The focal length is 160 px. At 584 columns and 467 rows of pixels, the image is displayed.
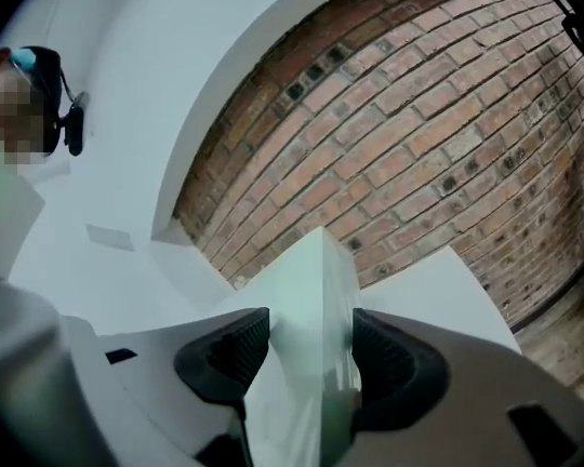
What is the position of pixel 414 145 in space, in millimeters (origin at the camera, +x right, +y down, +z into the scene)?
(280, -204, 287)

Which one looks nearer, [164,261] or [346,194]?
[346,194]

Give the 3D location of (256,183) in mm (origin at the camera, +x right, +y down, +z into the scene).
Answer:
(-109, -153, 486)

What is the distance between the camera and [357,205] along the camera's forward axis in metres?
0.400

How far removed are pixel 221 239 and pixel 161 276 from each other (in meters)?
0.307

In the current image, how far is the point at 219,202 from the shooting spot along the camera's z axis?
577mm

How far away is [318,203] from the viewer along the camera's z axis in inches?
17.25

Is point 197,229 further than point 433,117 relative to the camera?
Yes

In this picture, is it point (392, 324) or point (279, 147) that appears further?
point (279, 147)

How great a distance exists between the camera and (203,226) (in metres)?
0.665

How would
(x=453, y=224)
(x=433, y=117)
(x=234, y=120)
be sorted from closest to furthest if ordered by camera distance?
(x=433, y=117), (x=453, y=224), (x=234, y=120)

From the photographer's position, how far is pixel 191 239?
742mm

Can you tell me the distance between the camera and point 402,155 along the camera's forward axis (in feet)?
1.008

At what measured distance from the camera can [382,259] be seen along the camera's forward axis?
43.1 centimetres

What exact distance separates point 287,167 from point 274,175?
0.048m

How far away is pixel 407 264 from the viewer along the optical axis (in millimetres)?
406

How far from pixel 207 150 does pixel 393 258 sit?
0.697 m

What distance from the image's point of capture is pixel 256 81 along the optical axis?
35.4 cm

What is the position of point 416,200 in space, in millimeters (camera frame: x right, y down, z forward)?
(307, -80, 333)

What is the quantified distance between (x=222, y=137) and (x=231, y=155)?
2.75 inches

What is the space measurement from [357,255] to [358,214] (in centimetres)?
12.7

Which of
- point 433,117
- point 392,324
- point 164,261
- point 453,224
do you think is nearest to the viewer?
point 392,324

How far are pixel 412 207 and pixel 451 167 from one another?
0.466ft
